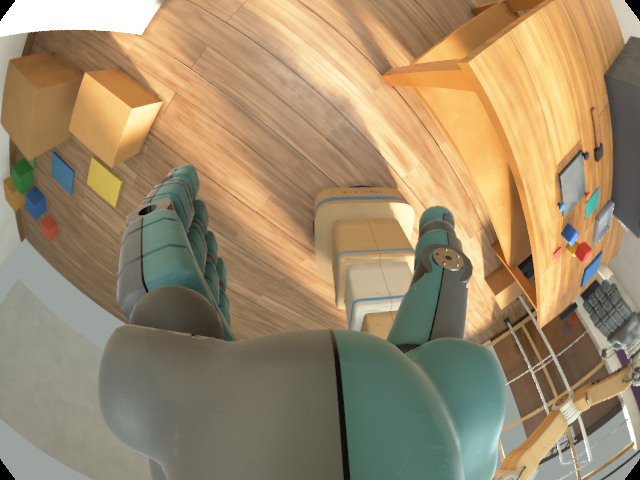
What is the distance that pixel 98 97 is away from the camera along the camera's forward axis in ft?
1.871

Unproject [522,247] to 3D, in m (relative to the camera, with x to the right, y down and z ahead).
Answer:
(1.372, 0.051, 1.165)

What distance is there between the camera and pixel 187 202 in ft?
0.368

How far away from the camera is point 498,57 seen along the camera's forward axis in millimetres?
236

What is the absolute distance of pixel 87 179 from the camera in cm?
103.1

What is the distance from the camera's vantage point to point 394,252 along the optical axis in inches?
35.10

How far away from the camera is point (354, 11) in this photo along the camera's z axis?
0.671m

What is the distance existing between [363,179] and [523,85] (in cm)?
94.3

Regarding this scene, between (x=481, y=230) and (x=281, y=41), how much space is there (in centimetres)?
168.6

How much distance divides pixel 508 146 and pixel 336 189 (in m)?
0.886

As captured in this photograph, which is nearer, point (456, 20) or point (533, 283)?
point (456, 20)

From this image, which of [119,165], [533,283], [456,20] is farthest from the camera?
[533,283]

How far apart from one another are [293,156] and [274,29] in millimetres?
643

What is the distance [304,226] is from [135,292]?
1309mm

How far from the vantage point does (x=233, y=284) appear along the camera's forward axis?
1.633m

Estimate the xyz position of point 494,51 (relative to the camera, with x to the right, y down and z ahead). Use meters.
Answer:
(0.308, -0.333, 0.231)

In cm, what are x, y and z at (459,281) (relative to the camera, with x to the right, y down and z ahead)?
(6.8, 2.0, 10.0)

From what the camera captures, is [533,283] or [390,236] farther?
[533,283]

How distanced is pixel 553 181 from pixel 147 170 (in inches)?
70.22

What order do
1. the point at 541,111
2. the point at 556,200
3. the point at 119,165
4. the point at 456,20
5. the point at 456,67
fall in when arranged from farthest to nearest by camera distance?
the point at 119,165, the point at 456,20, the point at 556,200, the point at 456,67, the point at 541,111

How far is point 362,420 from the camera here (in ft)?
0.070

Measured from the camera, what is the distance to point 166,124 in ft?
3.066

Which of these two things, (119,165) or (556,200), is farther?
(119,165)
